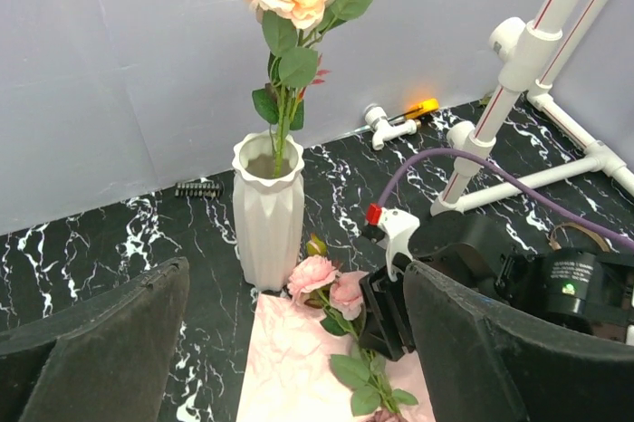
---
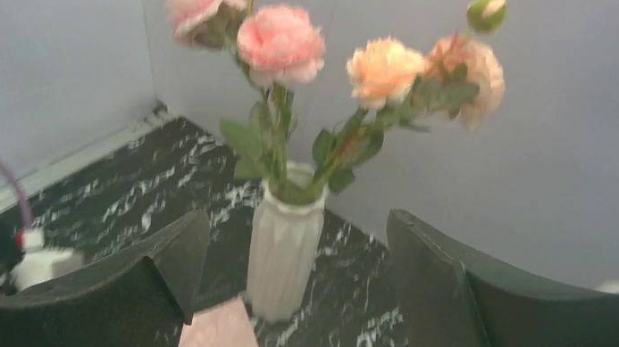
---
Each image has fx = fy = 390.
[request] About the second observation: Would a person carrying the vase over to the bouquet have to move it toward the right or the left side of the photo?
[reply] right
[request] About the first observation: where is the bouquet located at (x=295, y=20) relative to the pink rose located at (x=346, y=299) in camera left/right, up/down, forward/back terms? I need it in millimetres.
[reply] 62 mm left; 253 mm up; 196 mm back
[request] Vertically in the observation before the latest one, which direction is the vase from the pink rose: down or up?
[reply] up
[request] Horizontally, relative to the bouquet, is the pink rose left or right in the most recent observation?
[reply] left
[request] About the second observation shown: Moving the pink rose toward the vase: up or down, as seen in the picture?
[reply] down
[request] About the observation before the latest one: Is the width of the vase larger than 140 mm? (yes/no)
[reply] no
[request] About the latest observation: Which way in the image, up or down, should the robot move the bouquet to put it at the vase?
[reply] down
